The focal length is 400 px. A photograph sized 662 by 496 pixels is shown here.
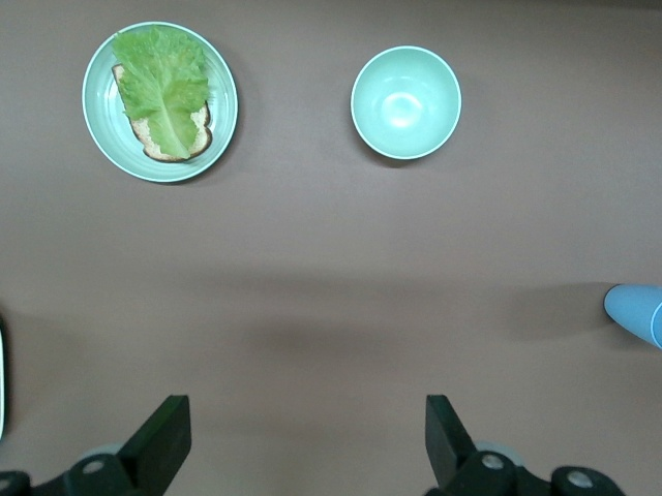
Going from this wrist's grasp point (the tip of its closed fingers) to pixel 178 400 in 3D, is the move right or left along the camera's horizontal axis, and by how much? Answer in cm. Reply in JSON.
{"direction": "left", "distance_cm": 4.6}

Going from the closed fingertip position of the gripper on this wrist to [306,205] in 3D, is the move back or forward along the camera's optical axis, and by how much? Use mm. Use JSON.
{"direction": "forward", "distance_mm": 392}

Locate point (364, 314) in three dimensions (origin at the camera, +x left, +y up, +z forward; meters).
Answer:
(-0.044, -0.090, 0.579)

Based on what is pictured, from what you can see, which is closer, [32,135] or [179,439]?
[179,439]

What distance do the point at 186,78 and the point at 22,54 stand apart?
0.23 meters

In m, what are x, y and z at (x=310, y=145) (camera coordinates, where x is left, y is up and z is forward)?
(0.032, 0.146, 0.546)

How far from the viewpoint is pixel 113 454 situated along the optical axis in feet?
0.37

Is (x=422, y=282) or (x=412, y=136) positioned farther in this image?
(x=422, y=282)

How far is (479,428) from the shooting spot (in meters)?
0.60

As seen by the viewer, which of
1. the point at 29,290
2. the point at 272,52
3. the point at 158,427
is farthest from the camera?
the point at 29,290

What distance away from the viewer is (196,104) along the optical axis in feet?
1.70

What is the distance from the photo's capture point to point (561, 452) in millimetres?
612

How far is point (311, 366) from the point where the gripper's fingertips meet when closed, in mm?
438

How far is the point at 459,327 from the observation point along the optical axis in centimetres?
58.3

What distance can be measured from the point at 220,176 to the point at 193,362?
10.76 inches

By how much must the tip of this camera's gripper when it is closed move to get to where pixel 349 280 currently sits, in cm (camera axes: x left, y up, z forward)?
(-3.1, 2.2, 40.8)

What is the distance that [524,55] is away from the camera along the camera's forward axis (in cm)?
53.2

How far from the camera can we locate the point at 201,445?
60.5 cm

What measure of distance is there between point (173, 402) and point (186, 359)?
48.3cm

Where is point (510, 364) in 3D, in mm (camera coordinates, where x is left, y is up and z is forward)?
(-262, -166, 592)

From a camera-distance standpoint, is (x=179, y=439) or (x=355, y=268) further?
(x=355, y=268)

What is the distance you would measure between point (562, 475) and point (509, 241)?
512 millimetres

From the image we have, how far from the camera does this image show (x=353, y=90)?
0.48m

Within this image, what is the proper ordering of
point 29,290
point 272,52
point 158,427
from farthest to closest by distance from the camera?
point 29,290
point 272,52
point 158,427

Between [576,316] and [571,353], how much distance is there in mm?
57

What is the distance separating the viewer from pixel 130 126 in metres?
0.53

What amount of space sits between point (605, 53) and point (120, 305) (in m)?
0.76
